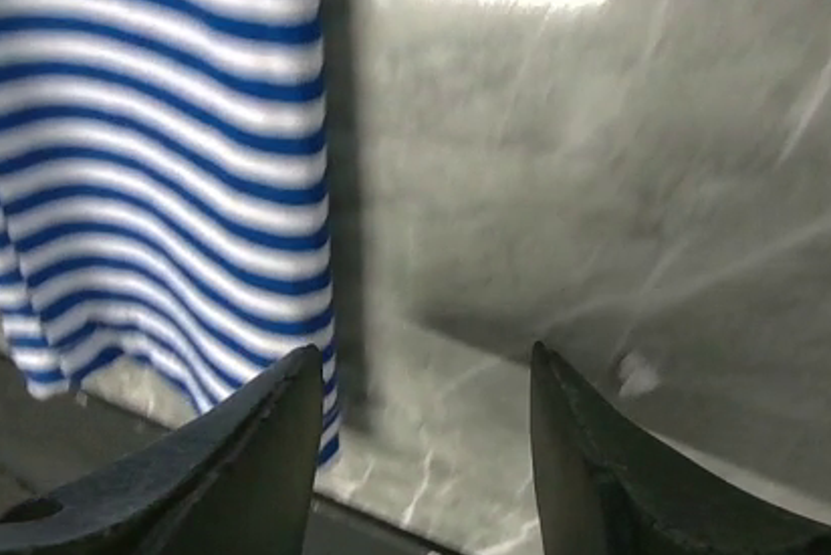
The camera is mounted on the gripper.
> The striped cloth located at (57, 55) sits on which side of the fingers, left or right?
left
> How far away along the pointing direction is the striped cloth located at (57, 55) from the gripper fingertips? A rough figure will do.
0.05 m
